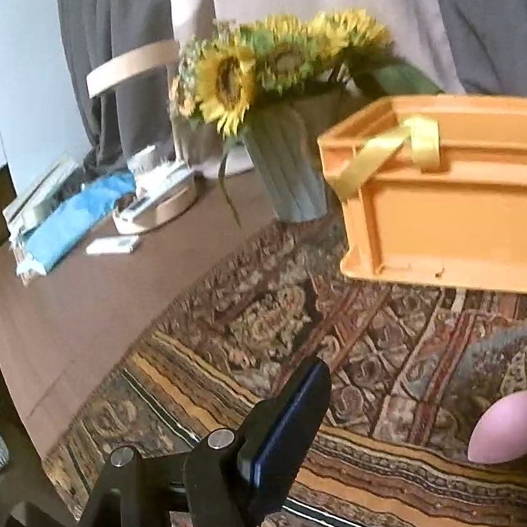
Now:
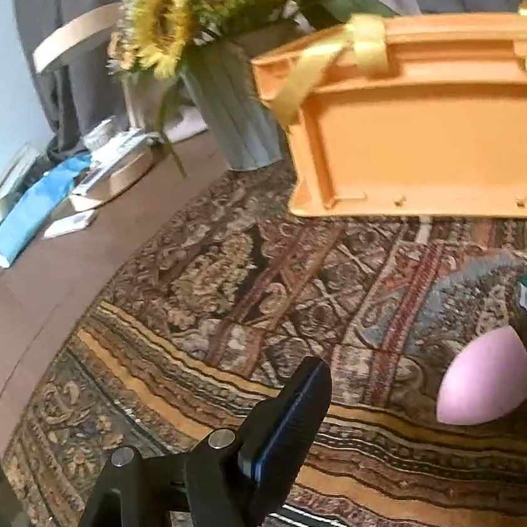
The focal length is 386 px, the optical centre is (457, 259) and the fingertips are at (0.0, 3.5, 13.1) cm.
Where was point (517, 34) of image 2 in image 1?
out of view
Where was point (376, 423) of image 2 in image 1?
[418, 458]
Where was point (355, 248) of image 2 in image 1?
[400, 312]
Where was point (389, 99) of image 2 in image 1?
[437, 189]
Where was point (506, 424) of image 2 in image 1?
[520, 464]
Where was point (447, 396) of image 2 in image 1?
[475, 441]
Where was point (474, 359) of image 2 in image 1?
[497, 414]
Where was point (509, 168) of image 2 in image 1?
out of view
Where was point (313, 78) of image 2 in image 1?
[374, 166]
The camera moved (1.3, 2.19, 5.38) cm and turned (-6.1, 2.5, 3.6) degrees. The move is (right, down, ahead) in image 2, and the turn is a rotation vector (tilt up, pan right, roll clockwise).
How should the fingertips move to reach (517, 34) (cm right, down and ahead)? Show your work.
Same point in image 1: out of view, so can't triangulate
Estimated depth ≈ 20.2 cm
Right of the camera ≈ 3.6 cm
Down from the camera ≈ -13.6 cm
From the fingertips = (right, down, depth) − fingertips = (3.6, -13.6, 20.2) − (0.0, 3.5, 13.1) = (3.6, -17.1, 7.1) cm
Between the fingers? no
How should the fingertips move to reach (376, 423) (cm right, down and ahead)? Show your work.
Same point in image 1: (418, 458)
Lens distortion: too large to triangulate
Estimated depth ≈ 17.5 cm
Right of the camera ≈ -4.0 cm
Down from the camera ≈ 8.1 cm
From the fingertips = (right, down, depth) − fingertips = (-4.0, 8.1, 17.5) − (0.0, 3.5, 13.1) = (-4.0, 4.6, 4.4) cm
Between the fingers? no
